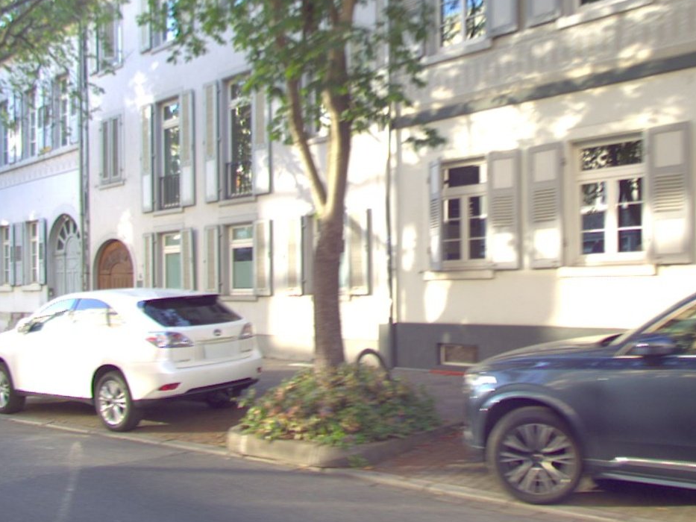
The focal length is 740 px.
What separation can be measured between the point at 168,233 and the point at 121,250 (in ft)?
8.51

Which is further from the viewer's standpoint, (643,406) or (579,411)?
(579,411)

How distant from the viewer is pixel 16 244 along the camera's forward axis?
24463 millimetres

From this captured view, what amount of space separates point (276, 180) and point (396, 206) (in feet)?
11.3

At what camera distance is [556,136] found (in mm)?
10741

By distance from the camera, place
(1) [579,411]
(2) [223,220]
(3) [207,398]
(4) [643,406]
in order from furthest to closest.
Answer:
1. (2) [223,220]
2. (3) [207,398]
3. (1) [579,411]
4. (4) [643,406]

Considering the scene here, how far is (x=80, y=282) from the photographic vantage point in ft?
71.7

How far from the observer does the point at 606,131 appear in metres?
10.2

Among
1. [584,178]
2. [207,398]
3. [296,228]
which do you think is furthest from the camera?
[296,228]

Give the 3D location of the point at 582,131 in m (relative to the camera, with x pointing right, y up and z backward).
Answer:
(3.31, 1.77, -10.43)

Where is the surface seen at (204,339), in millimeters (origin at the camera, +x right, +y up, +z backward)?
(-1738, -930, -9093)

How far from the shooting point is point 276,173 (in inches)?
601

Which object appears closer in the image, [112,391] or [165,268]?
[112,391]

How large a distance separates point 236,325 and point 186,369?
100 centimetres

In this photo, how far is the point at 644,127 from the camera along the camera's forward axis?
386 inches

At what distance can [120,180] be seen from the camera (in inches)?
777

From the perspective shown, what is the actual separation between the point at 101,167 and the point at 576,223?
1409 cm

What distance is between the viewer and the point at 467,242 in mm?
14233

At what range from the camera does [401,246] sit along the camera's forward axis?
1278 cm

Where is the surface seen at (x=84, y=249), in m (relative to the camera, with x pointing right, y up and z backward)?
(-7.29, 0.29, -21.01)

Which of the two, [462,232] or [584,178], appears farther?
[462,232]

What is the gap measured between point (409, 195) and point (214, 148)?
5.77 m

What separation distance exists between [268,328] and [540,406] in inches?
403
